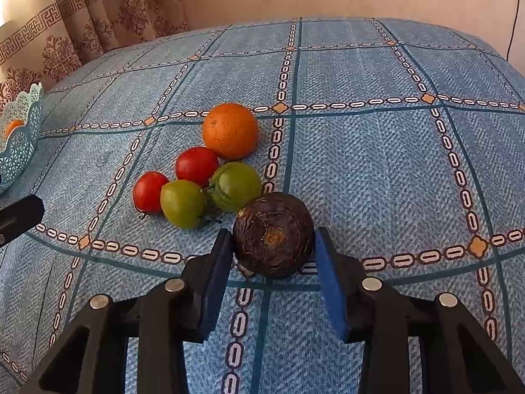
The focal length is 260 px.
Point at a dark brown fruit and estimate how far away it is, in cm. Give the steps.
Location: (274, 234)
Opposite edges: (273, 192), (273, 278)
Span in pixels = 278 − 192 = 86 px
Physical span ≈ 4.1 cm
Depth = focal length × physical span ÷ span in pixels = 260 × 4.1 ÷ 86 = 12.4 cm
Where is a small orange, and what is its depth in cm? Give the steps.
Location: (229, 126)
Opposite edges: (208, 114), (255, 148)
Span in pixels = √((255 − 208)² + (148 − 114)²) = 58 px
Physical span ≈ 3.9 cm
Depth = focal length × physical span ÷ span in pixels = 260 × 3.9 ÷ 58 = 17.5 cm
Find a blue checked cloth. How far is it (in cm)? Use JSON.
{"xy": [436, 169], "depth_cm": 14.7}
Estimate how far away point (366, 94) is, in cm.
20.6
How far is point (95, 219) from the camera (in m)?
0.160
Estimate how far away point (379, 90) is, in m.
0.205
